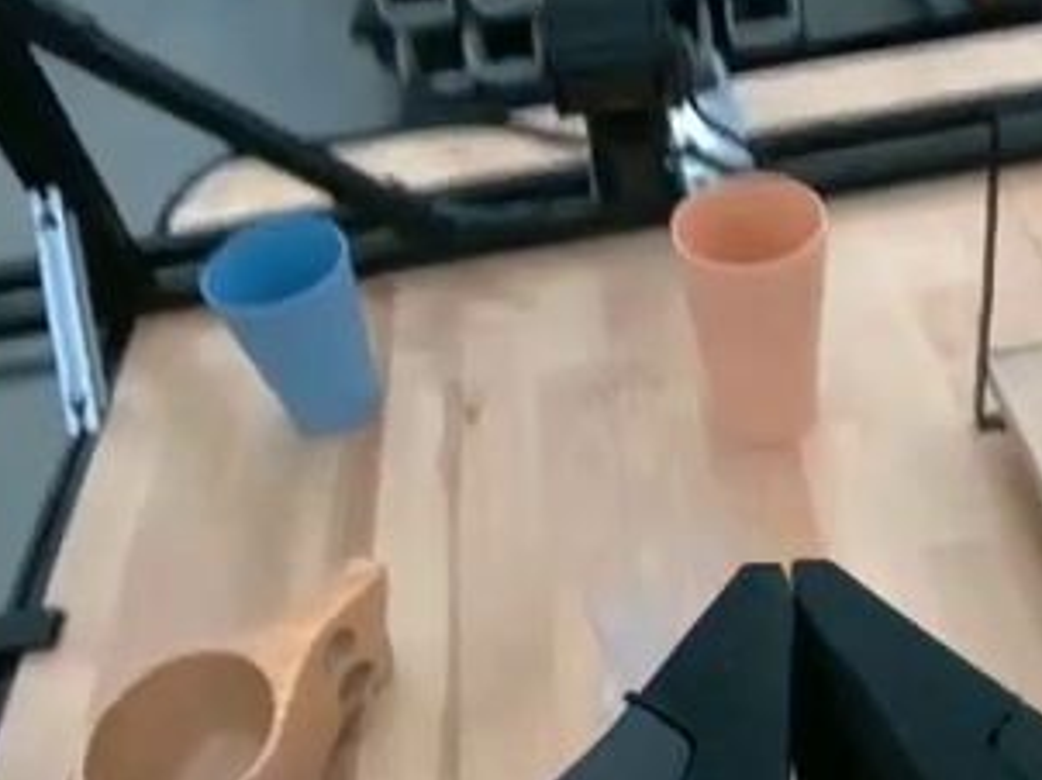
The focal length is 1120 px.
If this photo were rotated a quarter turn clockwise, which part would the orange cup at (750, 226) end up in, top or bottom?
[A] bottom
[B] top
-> [A] bottom
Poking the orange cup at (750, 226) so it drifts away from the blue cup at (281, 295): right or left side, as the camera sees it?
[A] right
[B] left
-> [B] left
